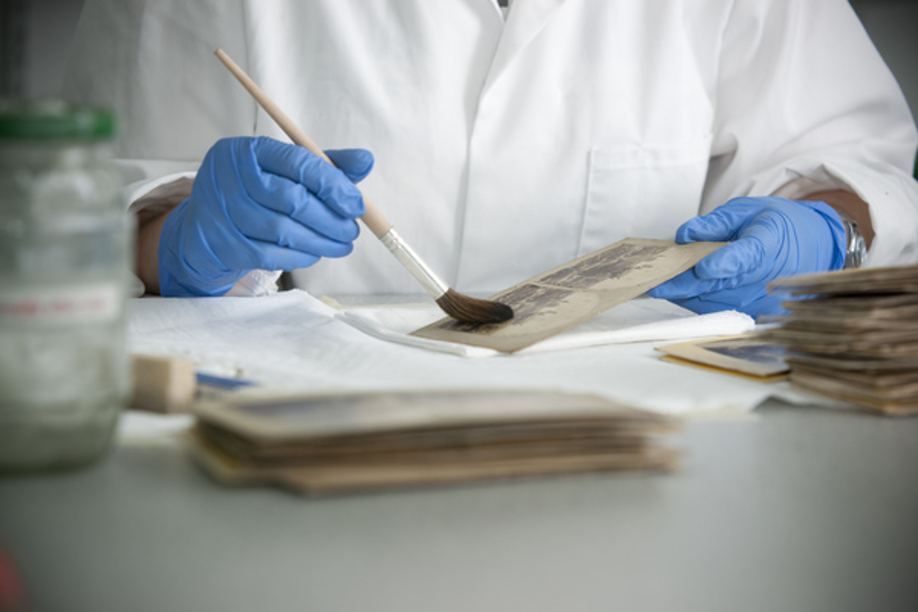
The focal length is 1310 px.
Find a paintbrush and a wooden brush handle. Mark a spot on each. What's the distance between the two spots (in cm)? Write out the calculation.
Paintbrush: at (383, 224), depth ~ 82.5 cm
Wooden brush handle: at (300, 138), depth ~ 82.8 cm
Difference across the image ~ 7.5 cm
Depth difference = 82.8 - 82.5 = 0.3 cm
Total distance = sqrt(difference across the image**2 + depth difference**2) = sqrt(7.5**2 + 0.3**2) = 7.5 cm
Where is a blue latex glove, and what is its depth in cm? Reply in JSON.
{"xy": [260, 214], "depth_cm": 85.4}
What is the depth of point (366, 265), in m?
1.096
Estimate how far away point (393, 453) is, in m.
0.541
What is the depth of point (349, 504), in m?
0.532
